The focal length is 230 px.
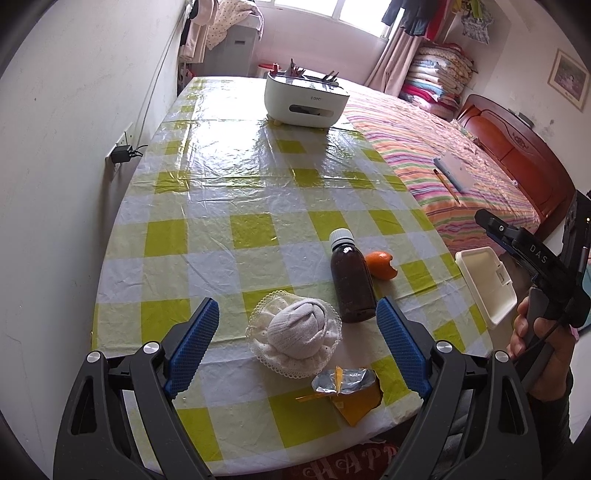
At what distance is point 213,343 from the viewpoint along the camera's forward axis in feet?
0.636

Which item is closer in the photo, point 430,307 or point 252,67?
point 430,307

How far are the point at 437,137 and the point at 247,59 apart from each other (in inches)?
67.39

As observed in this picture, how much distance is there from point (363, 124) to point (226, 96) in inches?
18.75

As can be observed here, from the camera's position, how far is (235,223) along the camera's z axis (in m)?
0.291

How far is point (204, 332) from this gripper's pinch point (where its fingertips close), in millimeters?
56

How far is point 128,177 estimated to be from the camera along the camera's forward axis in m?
0.648

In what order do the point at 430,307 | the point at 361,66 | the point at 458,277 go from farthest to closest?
the point at 361,66, the point at 458,277, the point at 430,307

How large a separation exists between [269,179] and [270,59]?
257.4cm

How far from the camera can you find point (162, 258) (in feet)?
0.762

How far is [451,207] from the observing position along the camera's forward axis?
1.637 feet

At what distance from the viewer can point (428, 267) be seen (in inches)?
12.98

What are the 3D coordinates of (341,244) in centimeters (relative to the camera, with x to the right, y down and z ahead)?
(5.4, 0.2, 26.9)

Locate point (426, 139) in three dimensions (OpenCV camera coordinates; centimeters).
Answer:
(58.2, -46.2, 82.5)

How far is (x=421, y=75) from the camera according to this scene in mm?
1912

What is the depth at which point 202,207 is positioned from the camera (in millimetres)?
294

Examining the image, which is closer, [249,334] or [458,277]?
[249,334]

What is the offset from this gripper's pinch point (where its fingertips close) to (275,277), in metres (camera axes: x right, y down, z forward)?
(-0.024, 0.006, 0.127)

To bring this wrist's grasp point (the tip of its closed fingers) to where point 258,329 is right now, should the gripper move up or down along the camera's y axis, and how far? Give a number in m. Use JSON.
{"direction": "down", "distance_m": 0.044}

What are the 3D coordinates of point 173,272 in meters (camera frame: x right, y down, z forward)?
(-0.137, 0.033, 0.227)

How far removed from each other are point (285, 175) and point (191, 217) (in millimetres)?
178

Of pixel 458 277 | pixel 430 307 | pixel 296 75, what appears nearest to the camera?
pixel 430 307

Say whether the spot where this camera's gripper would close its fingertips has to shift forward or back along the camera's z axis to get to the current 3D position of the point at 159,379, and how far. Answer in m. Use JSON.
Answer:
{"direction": "back", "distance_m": 0.072}

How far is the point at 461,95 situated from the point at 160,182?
3258mm

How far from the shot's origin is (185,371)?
2.86 inches

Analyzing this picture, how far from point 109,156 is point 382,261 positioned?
754mm
